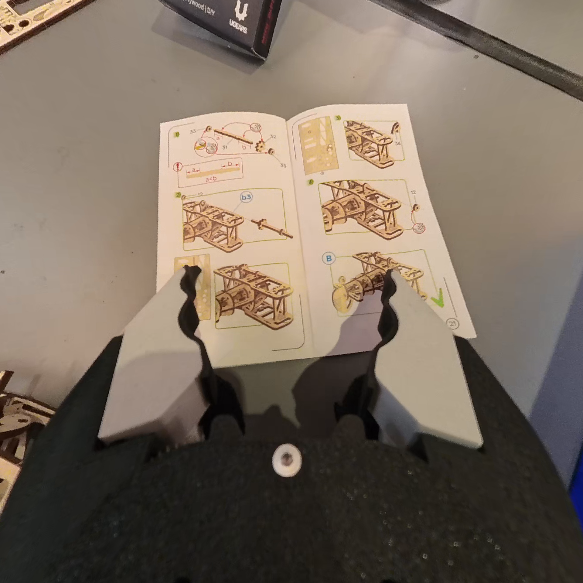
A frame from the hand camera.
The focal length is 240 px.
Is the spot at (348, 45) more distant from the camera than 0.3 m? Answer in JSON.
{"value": false}
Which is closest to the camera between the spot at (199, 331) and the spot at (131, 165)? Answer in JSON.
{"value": "spot at (199, 331)"}
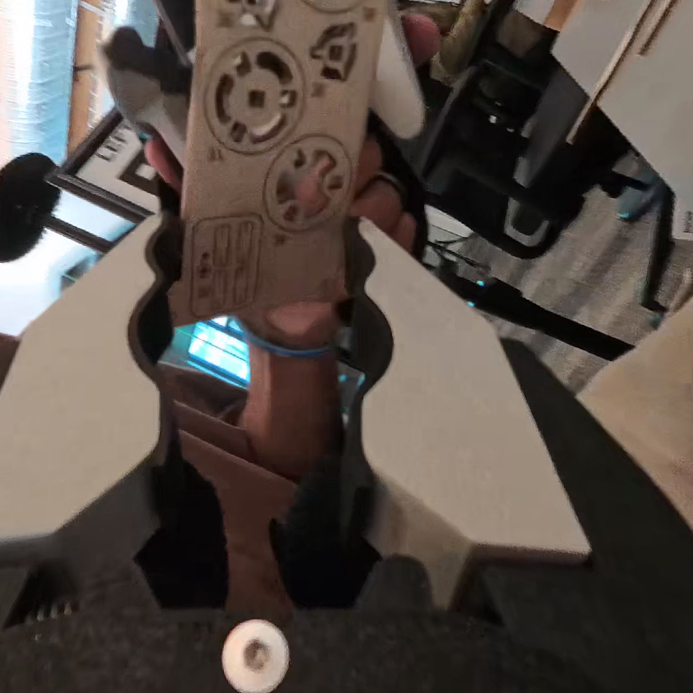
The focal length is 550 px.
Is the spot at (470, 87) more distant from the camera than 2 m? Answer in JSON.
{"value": false}
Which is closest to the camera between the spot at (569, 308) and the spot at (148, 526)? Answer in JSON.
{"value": "spot at (148, 526)"}
